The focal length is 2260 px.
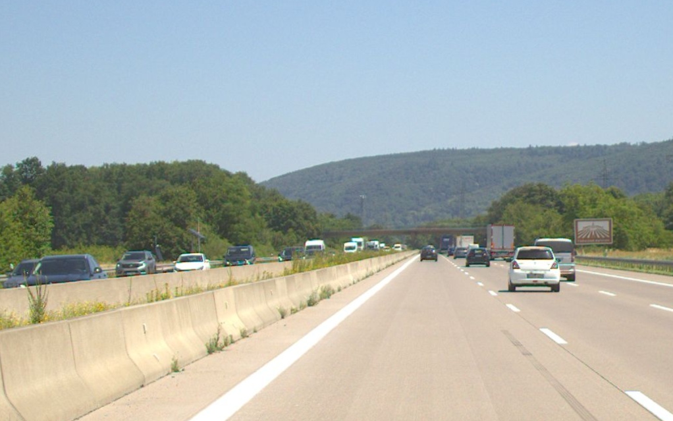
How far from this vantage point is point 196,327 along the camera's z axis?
29.2m

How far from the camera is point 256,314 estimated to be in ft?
125

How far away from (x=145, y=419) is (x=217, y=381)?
5.50 metres

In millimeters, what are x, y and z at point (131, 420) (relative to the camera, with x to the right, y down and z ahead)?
(-1753, 1785, 19387)

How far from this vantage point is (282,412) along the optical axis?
20.2 metres

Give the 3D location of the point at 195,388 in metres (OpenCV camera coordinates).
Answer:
(-1.47, 1.84, 23.59)

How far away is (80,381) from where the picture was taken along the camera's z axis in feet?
64.7

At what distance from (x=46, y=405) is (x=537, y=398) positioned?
607 cm

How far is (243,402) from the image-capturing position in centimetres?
2139

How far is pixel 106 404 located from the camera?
20317 mm

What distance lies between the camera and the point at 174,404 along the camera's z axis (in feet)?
69.9

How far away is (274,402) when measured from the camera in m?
21.4

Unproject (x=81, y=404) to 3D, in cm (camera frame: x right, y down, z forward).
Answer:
(-215, 163, 1913)

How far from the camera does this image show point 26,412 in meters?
17.0

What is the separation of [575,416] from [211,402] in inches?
146
